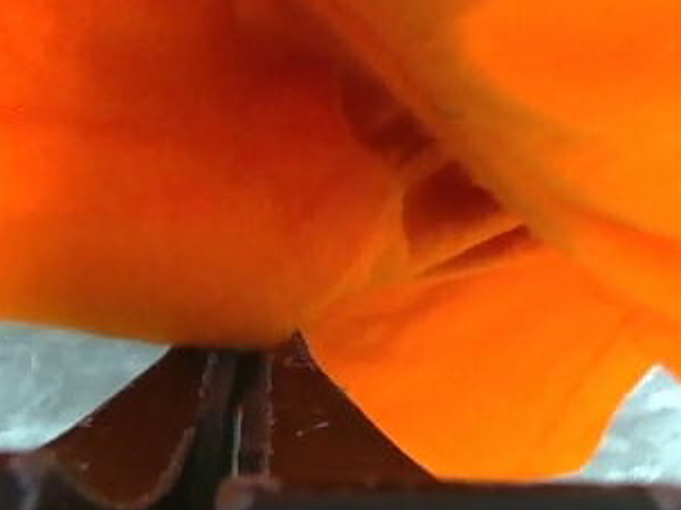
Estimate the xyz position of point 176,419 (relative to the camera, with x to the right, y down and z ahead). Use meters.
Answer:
(-0.017, 0.016, 0.089)

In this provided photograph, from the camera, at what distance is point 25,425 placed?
0.541ft

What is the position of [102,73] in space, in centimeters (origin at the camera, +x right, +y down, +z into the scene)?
(-3.3, -2.5, 11.8)

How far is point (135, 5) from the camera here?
0.114 m

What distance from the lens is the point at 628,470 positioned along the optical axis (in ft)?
0.814

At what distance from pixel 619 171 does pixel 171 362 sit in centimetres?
7.3

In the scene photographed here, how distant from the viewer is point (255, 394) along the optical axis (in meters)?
0.099

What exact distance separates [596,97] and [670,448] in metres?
0.152

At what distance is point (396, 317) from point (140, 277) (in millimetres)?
52

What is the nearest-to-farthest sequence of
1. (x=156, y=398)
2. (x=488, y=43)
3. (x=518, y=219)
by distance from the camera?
(x=156, y=398) < (x=488, y=43) < (x=518, y=219)

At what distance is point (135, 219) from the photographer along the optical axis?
0.415ft

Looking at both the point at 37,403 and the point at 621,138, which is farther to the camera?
the point at 37,403

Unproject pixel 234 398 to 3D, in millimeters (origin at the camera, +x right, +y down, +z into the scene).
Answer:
(-12, 16, 99)

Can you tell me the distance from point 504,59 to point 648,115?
25mm

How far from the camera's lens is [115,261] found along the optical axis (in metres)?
0.129

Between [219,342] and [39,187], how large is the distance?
35mm

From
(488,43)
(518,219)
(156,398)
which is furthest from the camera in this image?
(518,219)

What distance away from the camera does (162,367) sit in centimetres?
10.5

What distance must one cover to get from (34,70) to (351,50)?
44 millimetres

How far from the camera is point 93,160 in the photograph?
12.3cm

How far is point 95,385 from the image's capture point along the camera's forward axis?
16.4 cm

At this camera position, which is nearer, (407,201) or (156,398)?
(156,398)
